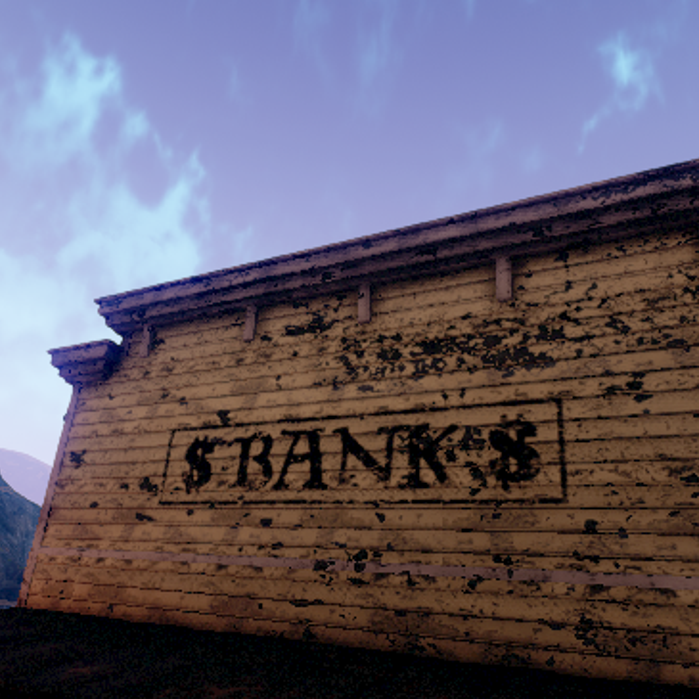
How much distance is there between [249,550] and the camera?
6.95 m

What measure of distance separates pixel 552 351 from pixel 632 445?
1.21 metres

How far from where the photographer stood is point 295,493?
276 inches

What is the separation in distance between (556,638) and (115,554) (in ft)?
17.7

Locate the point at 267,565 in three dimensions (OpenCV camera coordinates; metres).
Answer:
(-0.94, 2.45, 6.75)

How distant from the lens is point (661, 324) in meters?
6.14

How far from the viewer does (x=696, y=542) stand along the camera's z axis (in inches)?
208

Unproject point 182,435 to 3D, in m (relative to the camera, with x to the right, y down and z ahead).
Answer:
(-2.28, 1.18, 8.10)

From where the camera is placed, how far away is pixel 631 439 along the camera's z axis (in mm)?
5822

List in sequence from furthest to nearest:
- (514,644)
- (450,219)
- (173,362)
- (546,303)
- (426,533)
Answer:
(173,362), (450,219), (546,303), (426,533), (514,644)

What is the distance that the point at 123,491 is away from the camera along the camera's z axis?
26.7 feet

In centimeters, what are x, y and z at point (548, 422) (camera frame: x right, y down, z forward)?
(193, 73, 619)

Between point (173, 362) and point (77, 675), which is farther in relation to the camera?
point (173, 362)

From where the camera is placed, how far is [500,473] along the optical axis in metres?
6.16

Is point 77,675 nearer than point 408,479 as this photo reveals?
Yes

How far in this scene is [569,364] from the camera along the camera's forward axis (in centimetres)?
635

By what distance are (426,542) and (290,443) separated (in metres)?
2.06

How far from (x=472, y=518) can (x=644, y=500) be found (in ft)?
4.94

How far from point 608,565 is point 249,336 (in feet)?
16.4

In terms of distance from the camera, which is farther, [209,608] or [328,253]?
[328,253]

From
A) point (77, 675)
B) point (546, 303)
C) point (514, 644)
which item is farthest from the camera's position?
point (546, 303)

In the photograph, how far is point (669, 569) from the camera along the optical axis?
207 inches

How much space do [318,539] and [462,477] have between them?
1710 millimetres
